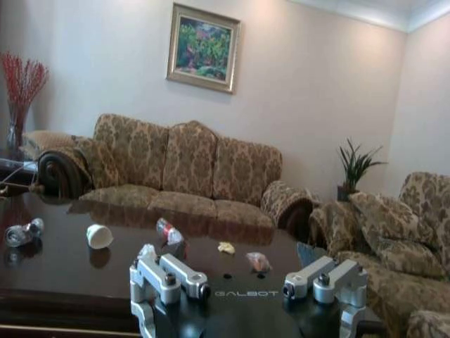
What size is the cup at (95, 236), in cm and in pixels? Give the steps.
Physical span ≈ 9.8 cm
Edges: (86, 236), (112, 236)
Apparent span = 112 − 86 = 26 px
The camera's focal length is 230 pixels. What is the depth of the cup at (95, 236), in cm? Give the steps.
Depth = focal length × physical span ÷ apparent span = 230 × 9.8 ÷ 26 = 86.7 cm
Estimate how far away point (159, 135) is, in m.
2.506
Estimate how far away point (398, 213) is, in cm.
158.7
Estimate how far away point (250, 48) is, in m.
2.843
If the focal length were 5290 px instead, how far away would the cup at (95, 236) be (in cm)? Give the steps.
Depth = focal length × physical span ÷ apparent span = 5290 × 9.8 ÷ 26 = 1993.9 cm
